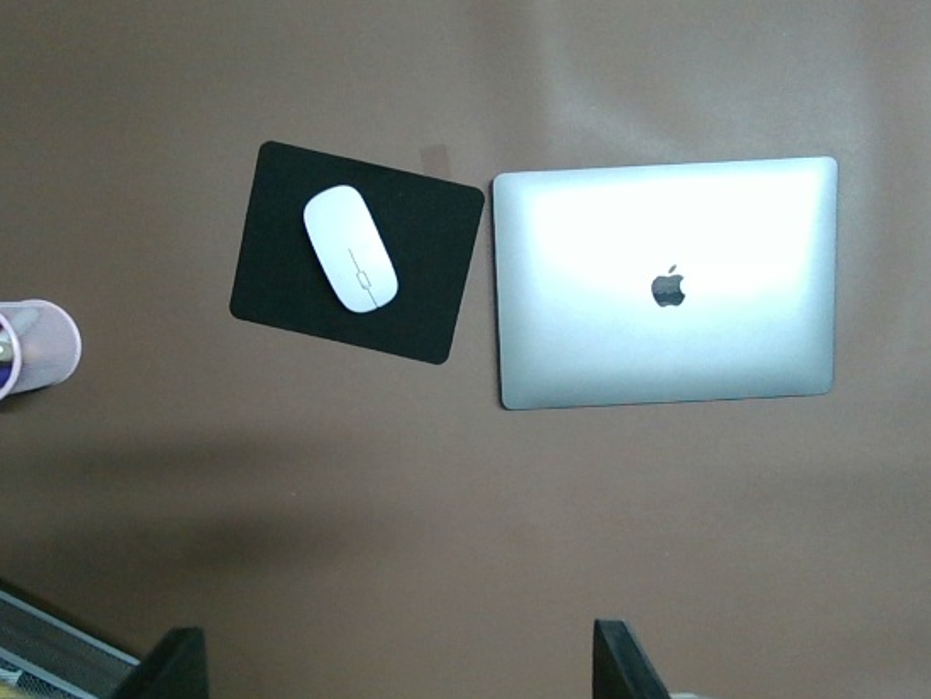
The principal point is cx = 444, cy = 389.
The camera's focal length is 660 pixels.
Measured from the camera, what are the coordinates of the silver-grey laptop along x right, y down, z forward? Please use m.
[0.210, -0.097, 0.587]

